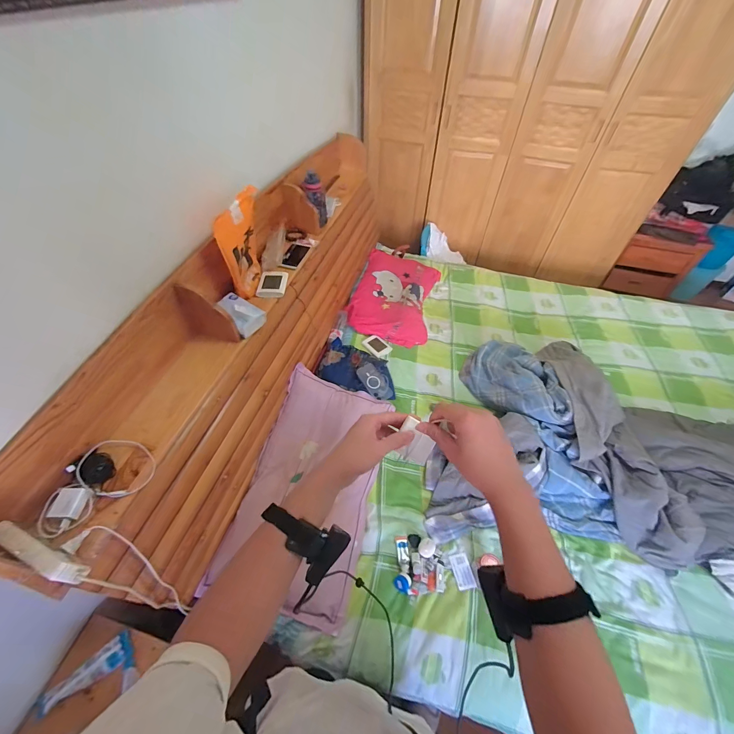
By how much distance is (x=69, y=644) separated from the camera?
81.9 centimetres

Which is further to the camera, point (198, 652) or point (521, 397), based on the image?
point (521, 397)

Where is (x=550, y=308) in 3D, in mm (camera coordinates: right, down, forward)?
(944, -298, 1692)

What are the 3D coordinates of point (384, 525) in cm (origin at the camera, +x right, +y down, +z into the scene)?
(5.7, 50.3, 104.7)

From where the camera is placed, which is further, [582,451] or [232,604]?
[582,451]

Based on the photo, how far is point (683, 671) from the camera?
87.2 centimetres

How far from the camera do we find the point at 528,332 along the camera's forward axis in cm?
160.8

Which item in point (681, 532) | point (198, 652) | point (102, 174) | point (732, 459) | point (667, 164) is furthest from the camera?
point (667, 164)

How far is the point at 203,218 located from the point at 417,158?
4.603 ft

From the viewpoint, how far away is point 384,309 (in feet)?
5.108

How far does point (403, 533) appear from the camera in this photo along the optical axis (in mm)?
1034

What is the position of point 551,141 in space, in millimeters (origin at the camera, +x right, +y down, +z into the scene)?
(939, -1146, 1675)

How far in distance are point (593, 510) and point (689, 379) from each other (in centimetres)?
83.1

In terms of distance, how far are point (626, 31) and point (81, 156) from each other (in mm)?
1979

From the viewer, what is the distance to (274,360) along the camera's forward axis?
111.4 centimetres

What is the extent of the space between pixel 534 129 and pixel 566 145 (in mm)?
181

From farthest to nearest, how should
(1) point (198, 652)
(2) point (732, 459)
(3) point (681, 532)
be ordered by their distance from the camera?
(2) point (732, 459)
(3) point (681, 532)
(1) point (198, 652)

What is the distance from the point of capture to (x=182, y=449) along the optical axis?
0.807 metres

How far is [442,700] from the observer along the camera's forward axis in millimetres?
807

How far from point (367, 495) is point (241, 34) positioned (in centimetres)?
141.2

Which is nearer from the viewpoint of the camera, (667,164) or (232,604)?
(232,604)

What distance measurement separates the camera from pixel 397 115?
1.781 metres

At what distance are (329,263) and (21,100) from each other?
3.253 ft
